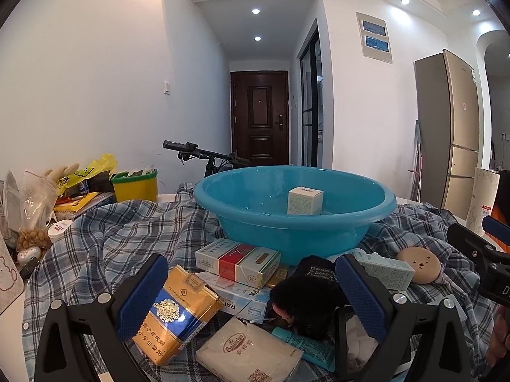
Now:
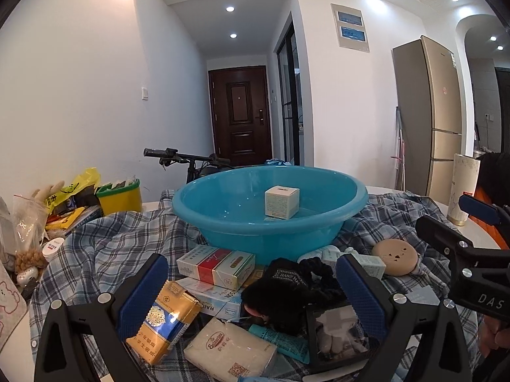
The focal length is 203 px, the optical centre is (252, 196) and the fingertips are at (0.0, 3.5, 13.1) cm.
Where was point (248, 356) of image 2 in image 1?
[272, 362]
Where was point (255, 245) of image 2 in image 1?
[282, 242]
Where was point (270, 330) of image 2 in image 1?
[294, 334]
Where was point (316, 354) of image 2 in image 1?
[345, 361]
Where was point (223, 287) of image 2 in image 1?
[245, 285]
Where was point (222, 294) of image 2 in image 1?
[246, 292]
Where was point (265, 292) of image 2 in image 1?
[298, 291]
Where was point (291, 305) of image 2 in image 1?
[321, 306]
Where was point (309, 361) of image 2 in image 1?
[335, 369]
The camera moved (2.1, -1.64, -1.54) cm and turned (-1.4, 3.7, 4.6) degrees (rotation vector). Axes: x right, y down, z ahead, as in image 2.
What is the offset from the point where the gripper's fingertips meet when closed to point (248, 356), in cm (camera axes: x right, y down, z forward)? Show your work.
In image 1: (272, 362)
Lens distortion: too large to triangulate
Estimated depth ≈ 13.7 cm
Right of the camera ≈ -0.3 cm
Down from the camera ≈ 14.1 cm
From the fingertips = (right, down, depth) − fingertips = (-0.3, 14.1, 13.7) − (0.0, 3.5, 13.1) = (-0.3, 10.6, 0.6) cm
Is that point where the fingertips would close? no
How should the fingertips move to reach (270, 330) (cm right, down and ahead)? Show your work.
In image 1: (294, 334)
Lens distortion: too large to triangulate
Estimated depth ≈ 17.3 cm
Right of the camera ≈ 1.8 cm
Down from the camera ≈ 13.6 cm
From the fingertips = (right, down, depth) − fingertips = (1.8, 13.6, 17.3) − (0.0, 3.5, 13.1) = (1.8, 10.1, 4.2) cm
Is that point where the fingertips would close? no
